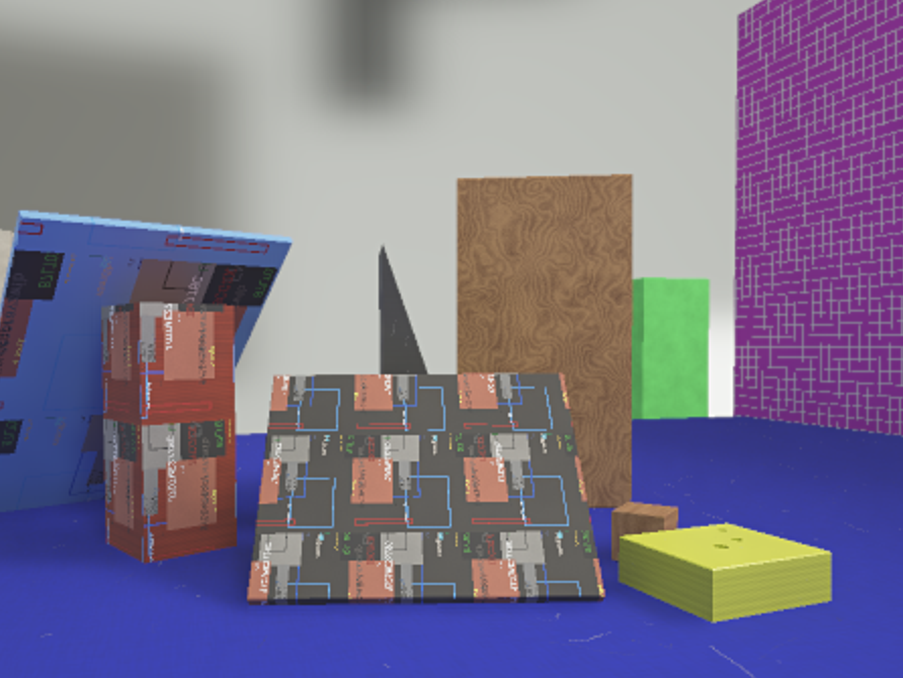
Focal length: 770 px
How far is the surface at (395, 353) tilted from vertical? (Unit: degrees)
0°.
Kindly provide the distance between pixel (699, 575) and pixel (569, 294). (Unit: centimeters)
23.3 cm.
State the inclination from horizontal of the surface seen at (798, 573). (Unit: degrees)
90°.
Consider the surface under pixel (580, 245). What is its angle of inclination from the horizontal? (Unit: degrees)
90°.
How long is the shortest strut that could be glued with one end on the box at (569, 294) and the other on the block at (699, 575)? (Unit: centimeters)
12.8 cm.
